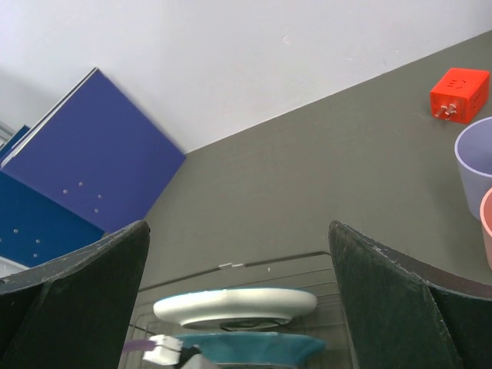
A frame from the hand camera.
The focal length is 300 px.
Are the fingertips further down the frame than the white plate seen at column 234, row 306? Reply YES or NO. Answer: NO
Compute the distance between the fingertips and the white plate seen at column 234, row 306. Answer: 7.0 inches
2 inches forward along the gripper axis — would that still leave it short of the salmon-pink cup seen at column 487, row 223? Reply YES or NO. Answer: YES
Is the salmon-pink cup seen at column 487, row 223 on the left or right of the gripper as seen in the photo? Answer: right
